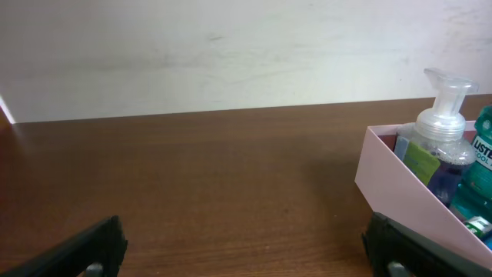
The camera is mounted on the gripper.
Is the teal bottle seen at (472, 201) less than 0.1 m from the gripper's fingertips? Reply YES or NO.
NO
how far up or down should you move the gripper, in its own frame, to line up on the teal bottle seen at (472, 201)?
down: 0.121 m
